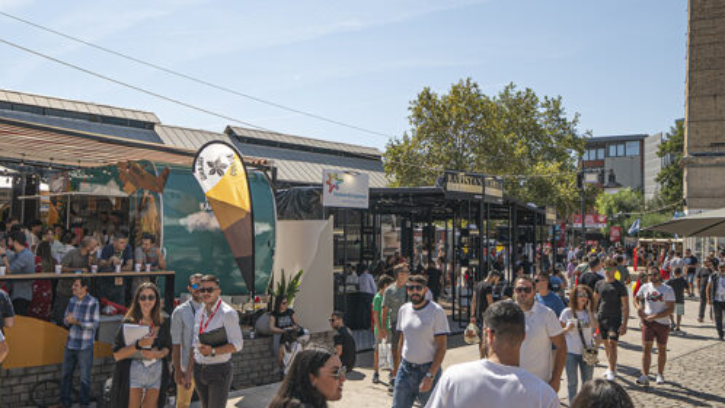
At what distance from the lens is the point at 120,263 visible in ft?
34.0

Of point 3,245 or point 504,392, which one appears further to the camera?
point 3,245

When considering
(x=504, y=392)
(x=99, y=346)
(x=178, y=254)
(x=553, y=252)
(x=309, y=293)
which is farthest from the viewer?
(x=553, y=252)

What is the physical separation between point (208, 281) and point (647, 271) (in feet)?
26.9

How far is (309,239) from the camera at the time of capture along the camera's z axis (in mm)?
13000

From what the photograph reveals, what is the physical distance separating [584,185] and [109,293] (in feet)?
93.3

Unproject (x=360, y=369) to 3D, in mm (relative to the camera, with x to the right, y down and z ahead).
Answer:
(-47, 2838, 11344)

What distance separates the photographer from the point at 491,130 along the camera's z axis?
3779 centimetres

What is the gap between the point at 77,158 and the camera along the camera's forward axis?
12.1 metres

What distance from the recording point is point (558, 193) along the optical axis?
40690mm

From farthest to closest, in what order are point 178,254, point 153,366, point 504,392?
point 178,254
point 153,366
point 504,392

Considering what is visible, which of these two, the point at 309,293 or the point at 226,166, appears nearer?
the point at 226,166

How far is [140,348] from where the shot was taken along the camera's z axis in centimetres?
555

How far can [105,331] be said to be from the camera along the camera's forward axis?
8.90 meters

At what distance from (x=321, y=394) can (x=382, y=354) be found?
7380 mm

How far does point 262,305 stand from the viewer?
37.1 feet

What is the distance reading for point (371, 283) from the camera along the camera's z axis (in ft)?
46.6

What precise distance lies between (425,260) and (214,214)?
8527mm

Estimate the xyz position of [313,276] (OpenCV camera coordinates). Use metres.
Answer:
(-0.98, 1.44, 13.16)

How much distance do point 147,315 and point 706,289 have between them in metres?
17.8

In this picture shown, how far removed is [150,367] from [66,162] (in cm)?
803

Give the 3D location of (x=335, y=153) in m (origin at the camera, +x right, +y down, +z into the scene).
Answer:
(-2.16, -3.93, 52.01)

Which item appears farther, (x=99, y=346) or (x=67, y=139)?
(x=67, y=139)
